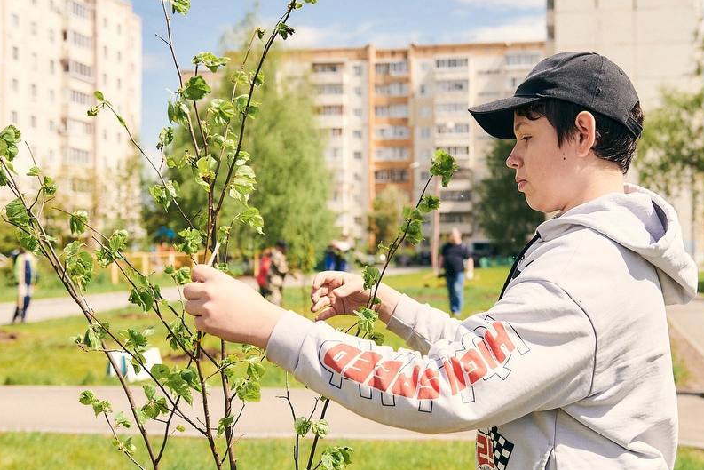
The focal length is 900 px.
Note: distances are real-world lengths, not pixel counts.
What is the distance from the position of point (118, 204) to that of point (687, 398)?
38.2 metres

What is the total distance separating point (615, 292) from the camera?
6.11ft

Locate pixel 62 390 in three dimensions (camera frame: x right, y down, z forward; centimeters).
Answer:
(-341, 184, 1080)

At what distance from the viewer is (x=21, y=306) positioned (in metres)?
21.1

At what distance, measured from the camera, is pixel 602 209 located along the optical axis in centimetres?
198

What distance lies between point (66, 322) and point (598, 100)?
1991cm

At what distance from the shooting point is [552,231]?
6.57 feet

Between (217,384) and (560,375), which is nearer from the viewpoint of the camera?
(560,375)

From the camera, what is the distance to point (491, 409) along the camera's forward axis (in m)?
1.74

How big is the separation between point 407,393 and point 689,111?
1610 inches

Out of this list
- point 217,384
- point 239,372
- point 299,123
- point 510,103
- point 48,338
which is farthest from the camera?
point 299,123

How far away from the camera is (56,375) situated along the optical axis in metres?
11.7

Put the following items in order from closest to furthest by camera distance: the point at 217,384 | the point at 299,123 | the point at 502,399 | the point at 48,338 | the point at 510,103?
the point at 502,399
the point at 510,103
the point at 217,384
the point at 48,338
the point at 299,123

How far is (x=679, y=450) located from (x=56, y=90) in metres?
79.5

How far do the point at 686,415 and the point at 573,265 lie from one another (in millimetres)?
8398

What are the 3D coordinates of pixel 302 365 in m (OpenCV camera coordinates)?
(-0.10, 0.26, 1.78)

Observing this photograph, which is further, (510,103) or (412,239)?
(412,239)

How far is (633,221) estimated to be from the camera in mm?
1986

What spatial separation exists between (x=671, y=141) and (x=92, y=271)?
4028cm

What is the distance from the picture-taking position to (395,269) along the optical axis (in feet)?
228

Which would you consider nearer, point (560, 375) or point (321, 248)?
point (560, 375)

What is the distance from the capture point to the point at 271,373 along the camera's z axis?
38.3 ft

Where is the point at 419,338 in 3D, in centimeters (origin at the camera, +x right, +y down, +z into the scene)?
(19, 29, 247)
